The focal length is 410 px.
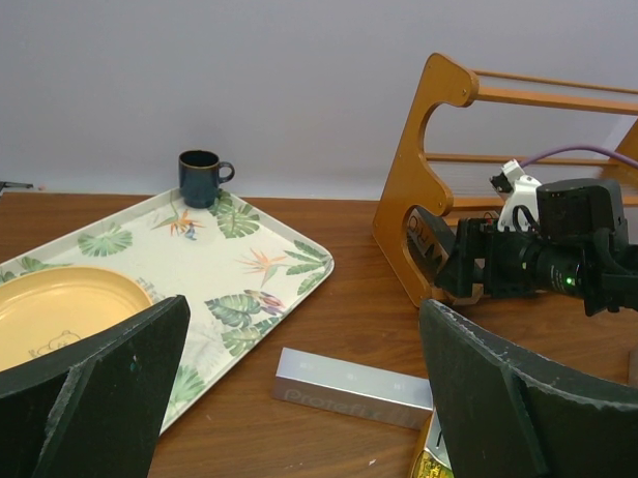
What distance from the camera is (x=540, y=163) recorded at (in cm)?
70.0

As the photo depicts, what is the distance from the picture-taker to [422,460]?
14.96 inches

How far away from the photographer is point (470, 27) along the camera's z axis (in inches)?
25.84

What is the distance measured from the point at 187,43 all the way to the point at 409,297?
0.496m

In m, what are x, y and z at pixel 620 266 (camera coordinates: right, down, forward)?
(0.272, 0.025, 0.355)

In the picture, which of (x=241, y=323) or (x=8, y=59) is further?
(x=8, y=59)

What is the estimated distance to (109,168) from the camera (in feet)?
2.231

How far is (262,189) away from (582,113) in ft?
2.191

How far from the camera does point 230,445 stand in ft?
1.299

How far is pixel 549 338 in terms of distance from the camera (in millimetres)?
589

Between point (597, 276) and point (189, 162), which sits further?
point (189, 162)

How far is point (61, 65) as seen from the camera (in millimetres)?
572

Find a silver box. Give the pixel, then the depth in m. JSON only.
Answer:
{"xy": [351, 387], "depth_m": 0.420}

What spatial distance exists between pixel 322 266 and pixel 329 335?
12.5 cm

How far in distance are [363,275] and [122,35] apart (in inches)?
19.19

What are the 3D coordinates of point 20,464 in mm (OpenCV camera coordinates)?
(-49, 37, 67)

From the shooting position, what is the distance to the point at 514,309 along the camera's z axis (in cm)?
62.4

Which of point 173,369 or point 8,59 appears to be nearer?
point 173,369
